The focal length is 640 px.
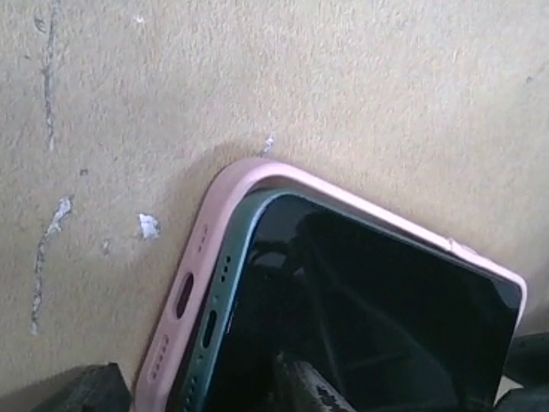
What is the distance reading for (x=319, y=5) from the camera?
0.162m

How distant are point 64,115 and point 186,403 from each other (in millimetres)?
70

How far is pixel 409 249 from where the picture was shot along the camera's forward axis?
18.3 centimetres

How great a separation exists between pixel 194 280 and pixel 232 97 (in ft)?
0.143

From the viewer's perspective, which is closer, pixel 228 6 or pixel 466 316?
pixel 228 6

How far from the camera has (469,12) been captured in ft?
0.659

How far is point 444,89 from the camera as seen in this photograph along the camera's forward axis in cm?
20.2

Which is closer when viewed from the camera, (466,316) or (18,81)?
(18,81)

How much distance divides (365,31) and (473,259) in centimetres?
8.3

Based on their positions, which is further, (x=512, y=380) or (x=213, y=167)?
(x=512, y=380)

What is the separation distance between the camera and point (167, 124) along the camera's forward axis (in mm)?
142

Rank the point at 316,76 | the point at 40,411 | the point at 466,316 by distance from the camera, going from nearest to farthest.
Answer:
1. the point at 40,411
2. the point at 316,76
3. the point at 466,316

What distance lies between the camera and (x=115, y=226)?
0.139 meters

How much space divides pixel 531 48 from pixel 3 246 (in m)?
0.185

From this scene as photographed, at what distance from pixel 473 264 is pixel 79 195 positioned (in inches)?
5.21

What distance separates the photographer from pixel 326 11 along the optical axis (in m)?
0.164

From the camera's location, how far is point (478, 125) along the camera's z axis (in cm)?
21.8

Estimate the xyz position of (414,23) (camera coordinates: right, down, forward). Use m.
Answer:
(0.038, -0.050, 0.186)

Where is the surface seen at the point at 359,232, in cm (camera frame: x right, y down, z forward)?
(2.2, 0.7, 16.7)

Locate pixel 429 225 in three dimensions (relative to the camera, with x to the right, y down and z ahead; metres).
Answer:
(0.051, 0.007, 0.215)

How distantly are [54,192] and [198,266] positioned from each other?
0.037 m

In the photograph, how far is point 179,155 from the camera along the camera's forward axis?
14.6 cm

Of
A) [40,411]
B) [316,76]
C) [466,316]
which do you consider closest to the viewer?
[40,411]
